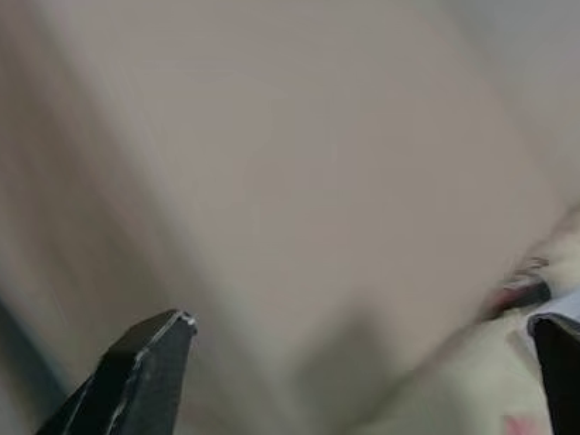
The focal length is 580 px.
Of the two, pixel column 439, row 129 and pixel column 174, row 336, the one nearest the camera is pixel column 174, row 336.
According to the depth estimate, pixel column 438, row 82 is 80.0 cm from the camera.
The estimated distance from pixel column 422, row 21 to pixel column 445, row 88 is 10.8 cm.
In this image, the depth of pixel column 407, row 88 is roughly 77.5 cm.
